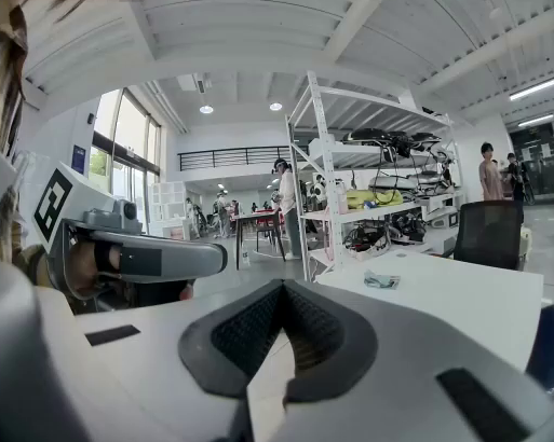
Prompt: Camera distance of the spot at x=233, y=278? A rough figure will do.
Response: about 7 feet

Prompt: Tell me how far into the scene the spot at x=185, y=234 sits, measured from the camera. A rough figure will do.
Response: about 15 feet

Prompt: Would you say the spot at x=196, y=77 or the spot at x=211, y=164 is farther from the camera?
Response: the spot at x=211, y=164

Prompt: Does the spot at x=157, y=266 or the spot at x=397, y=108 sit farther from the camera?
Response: the spot at x=397, y=108

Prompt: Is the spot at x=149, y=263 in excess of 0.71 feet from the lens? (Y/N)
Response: N

